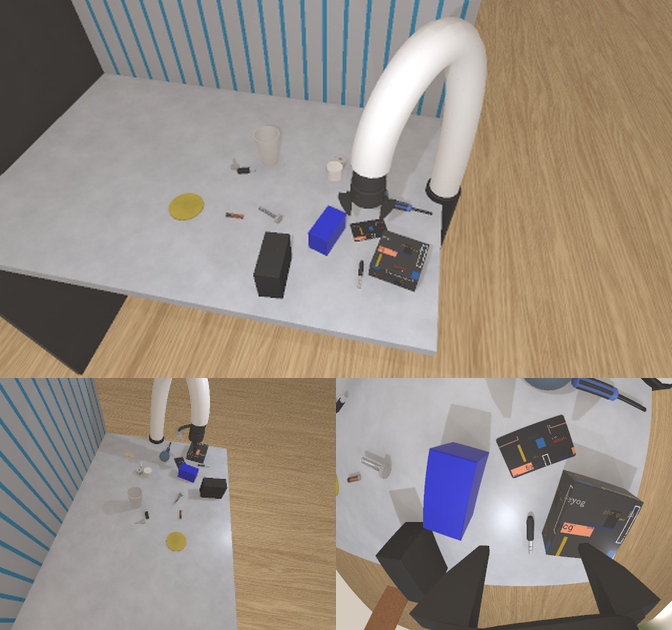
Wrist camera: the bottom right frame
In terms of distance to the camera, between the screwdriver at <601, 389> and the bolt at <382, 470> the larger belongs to the bolt.
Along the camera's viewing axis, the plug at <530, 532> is 0.224 m out.
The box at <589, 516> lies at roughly 0.163 m from the camera.
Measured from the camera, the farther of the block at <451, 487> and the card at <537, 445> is the card.
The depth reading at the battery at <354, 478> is 0.209 m.
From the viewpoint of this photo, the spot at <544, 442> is 0.178 m away.
